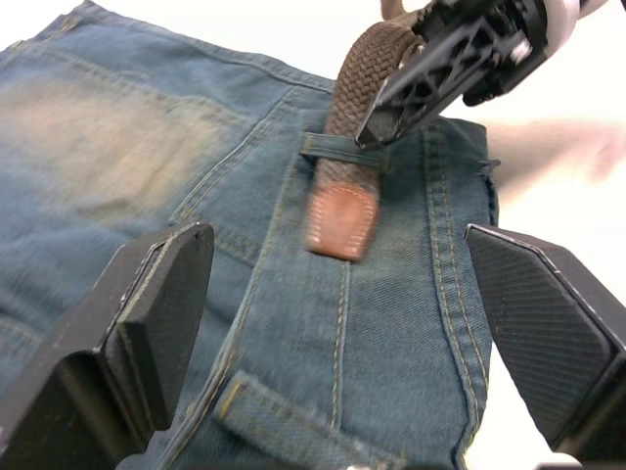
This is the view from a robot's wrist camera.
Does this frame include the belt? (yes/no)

Yes

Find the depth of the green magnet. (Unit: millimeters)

I don't see a green magnet.

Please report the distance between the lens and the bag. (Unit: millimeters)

I can't find the bag in this picture.

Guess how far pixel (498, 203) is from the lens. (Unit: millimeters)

230 mm

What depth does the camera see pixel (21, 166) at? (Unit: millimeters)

255 mm

